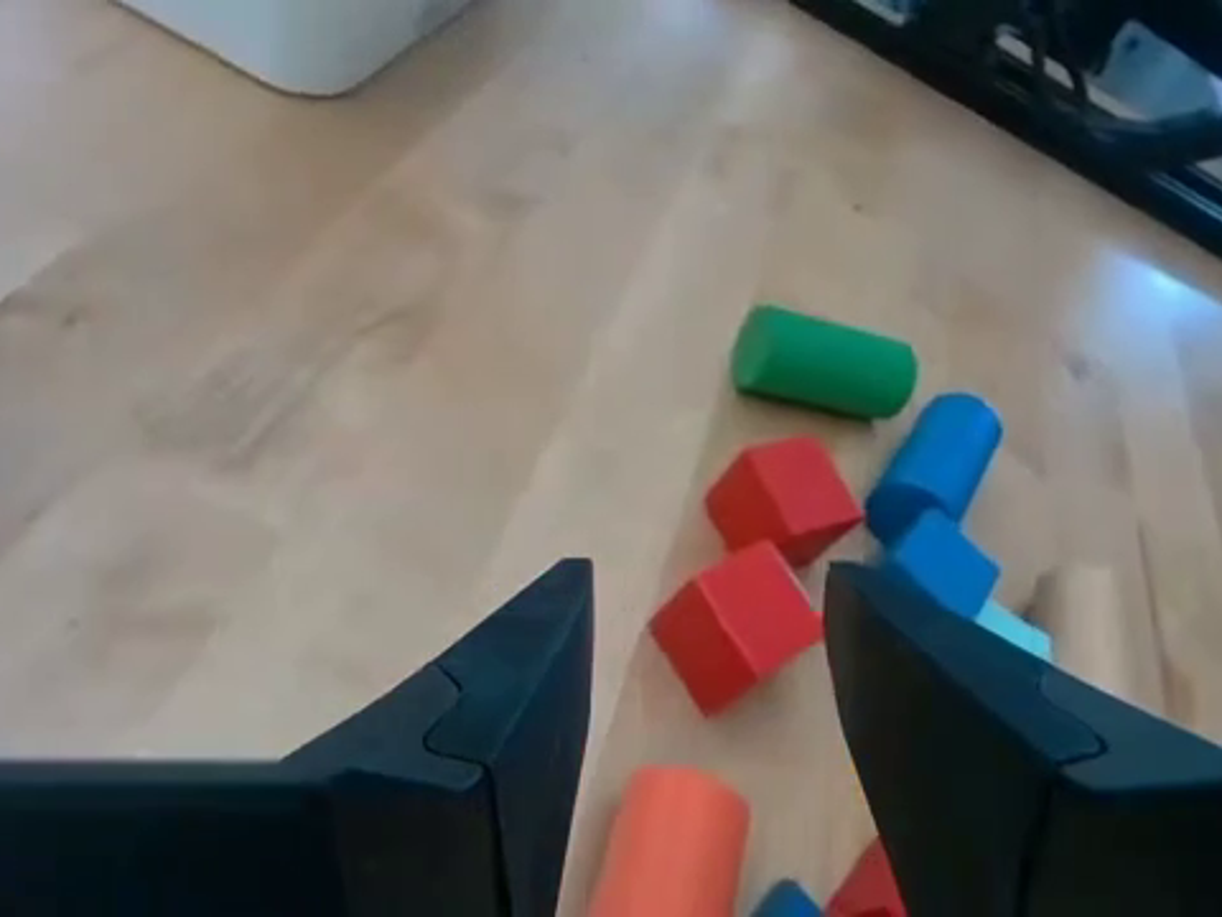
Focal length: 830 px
### real length of the green cylinder at (823, 357) in m?
0.066 m

### what is distance between the orange cylinder at (673, 829) and the green cylinder at (823, 357)
Report lengths in m.
0.169 m

### From this vantage point, how far off is the green cylinder at (823, 357) in m?
0.285 m

### Is the green cylinder at (823, 357)'s width under 0.01 m? True or false?
False

### How long would a straight line from the blue cylinder at (940, 459) to the red cube at (734, 625) be in m?
0.112 m

### The blue cylinder at (940, 459) or the red cube at (734, 625): which one is nearer the camera?
The red cube

### Let's figure out how wide the red cube at (734, 625) is. Report lengths in m.
0.040 m

